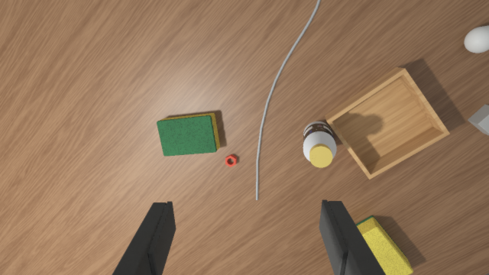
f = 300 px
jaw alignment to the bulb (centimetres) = right 31.1, up 5.0
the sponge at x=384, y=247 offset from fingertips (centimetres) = right 23.1, down 27.5, forward 25.5
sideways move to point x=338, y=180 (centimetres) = right 16.3
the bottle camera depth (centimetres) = 39.8
